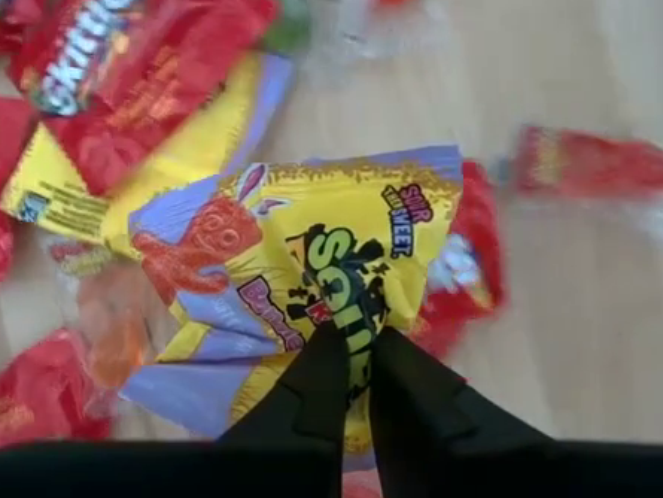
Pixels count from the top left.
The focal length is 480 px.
Query: Please identify which of the yellow-and-purple packet near (277, 260) and the spot at (23, 23) is nearest the camera.
Result: For the yellow-and-purple packet near (277, 260) versus the spot at (23, 23), closer to the camera is the yellow-and-purple packet near (277, 260).
Query: Please identify which of the spot at (185, 312) and the spot at (160, 170) is nearest the camera.
Result: For the spot at (185, 312) versus the spot at (160, 170), closer to the camera is the spot at (185, 312).
Query: How far is the spot at (614, 248) from where the picture was taken?
Result: The depth of the spot at (614, 248) is 0.167 meters.
Query: Please estimate how far the yellow-and-purple packet near (277, 260) lies from the spot at (116, 33).
Result: The direct distance between the yellow-and-purple packet near (277, 260) and the spot at (116, 33) works out to 0.108 meters.
Query: Estimate the true distance between the spot at (23, 23) and the spot at (242, 8).
Result: The estimated distance from the spot at (242, 8) to the spot at (23, 23) is 0.081 meters.
Query: what depth is the spot at (116, 33) at
Result: From the viewpoint of this photo, the spot at (116, 33) is 0.156 meters away.
Query: Tell me the distance between the spot at (185, 312) and the spot at (227, 54).
Result: Going straight from the spot at (185, 312) to the spot at (227, 54) covers 0.089 meters.
Query: From where this photo was taken, how far away is the spot at (242, 8)?
Result: The camera is separated from the spot at (242, 8) by 0.153 meters.
